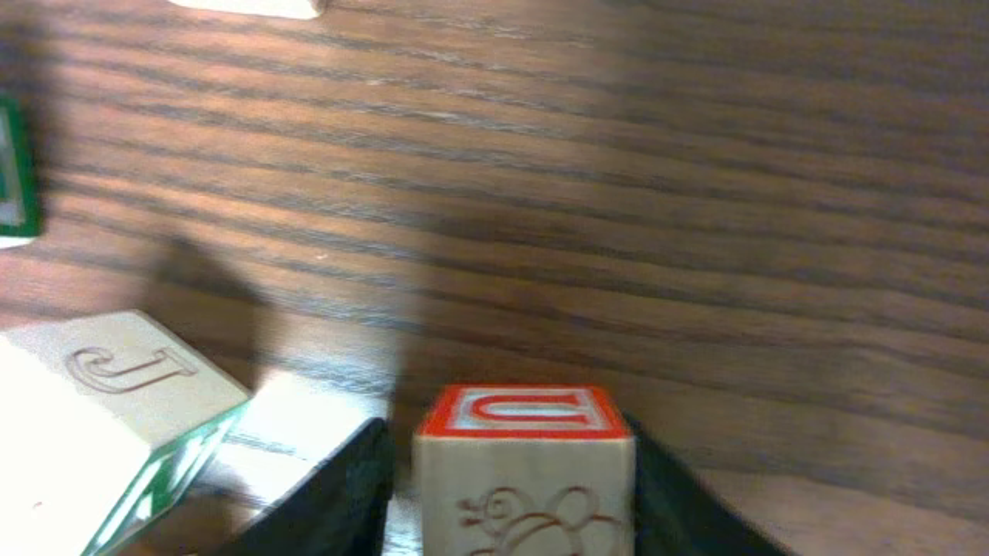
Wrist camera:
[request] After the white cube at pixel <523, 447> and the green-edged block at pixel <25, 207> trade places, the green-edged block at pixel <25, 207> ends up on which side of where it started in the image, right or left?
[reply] right
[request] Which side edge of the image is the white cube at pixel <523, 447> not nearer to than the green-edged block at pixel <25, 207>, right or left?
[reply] left
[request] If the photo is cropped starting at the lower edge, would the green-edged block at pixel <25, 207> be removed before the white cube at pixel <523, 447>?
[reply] no
